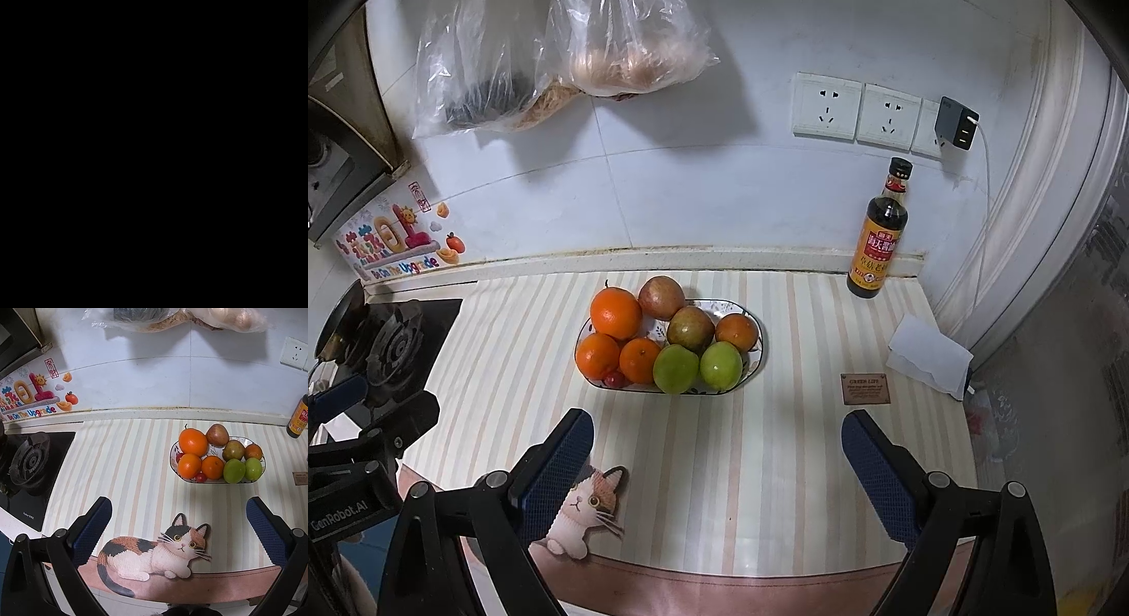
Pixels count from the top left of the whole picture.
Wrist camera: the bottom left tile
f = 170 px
[INFO] the reddish apple @ (217, 435) real width: 6.6 cm
[INFO] farther target (the small red fruit @ (201, 476), the counter @ (134, 455)): the counter
[INFO] the fruit plate @ (262, 467) range from camera: 40.3 cm
